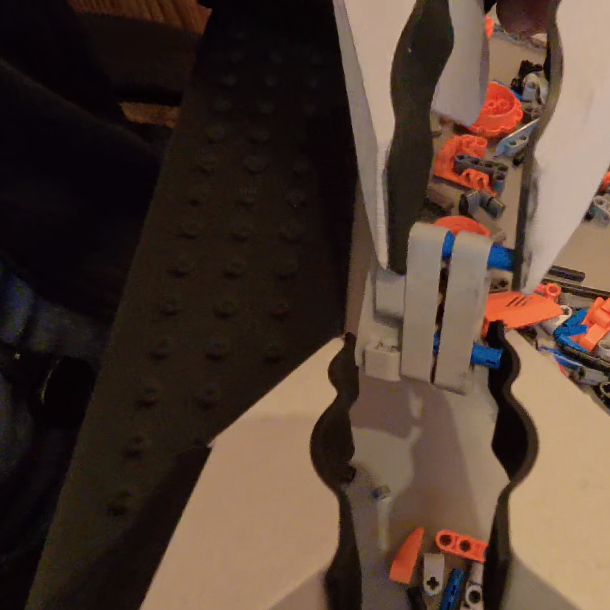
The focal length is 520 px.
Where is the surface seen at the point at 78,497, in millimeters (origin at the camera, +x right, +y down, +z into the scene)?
(-79, 74, 208)

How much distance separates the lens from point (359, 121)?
0.12m

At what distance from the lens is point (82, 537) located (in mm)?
199

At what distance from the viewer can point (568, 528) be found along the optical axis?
2.56 inches

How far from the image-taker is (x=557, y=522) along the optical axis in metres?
0.07

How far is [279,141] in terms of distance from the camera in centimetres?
30.3

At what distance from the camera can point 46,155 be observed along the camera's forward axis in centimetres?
26.1

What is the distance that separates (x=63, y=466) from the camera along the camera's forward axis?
258 millimetres

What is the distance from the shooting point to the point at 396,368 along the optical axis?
5.00 inches

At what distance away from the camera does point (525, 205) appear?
0.10 meters
